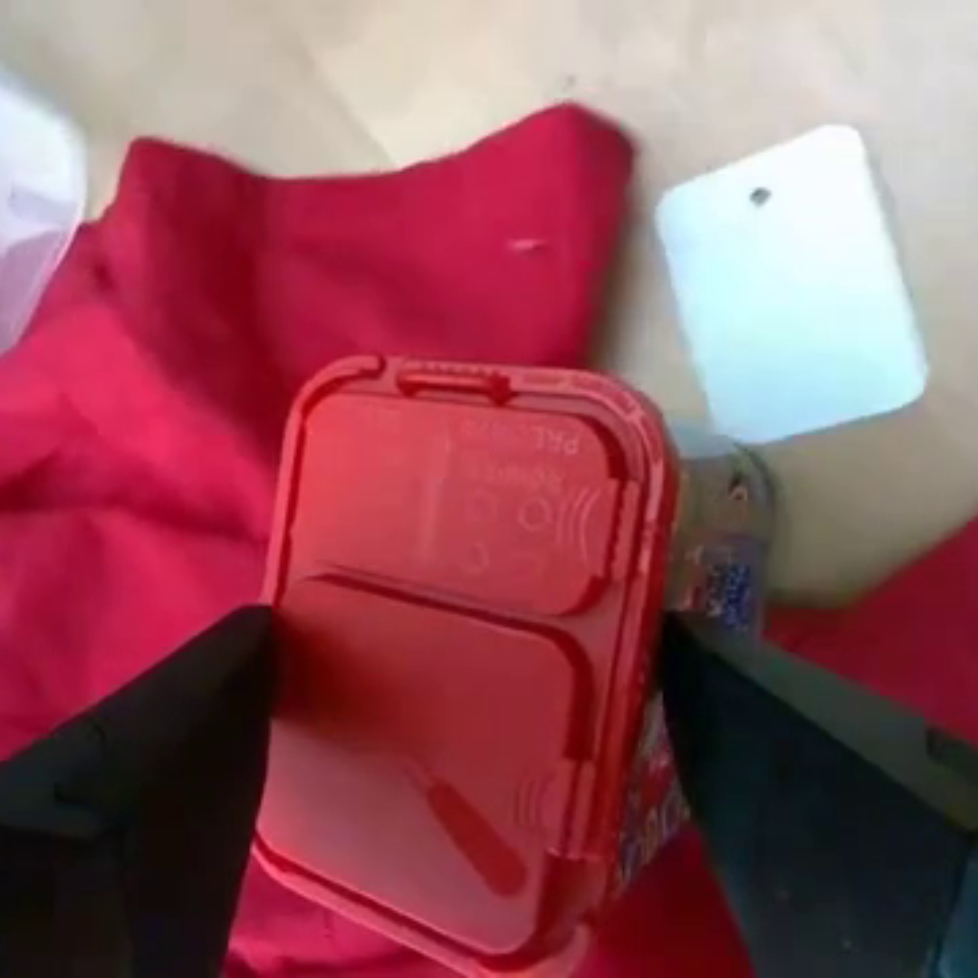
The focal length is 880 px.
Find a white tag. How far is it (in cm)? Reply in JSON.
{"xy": [797, 311], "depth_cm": 15.7}
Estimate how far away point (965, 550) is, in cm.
14.6
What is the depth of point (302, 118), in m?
0.20
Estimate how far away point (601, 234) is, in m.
0.16
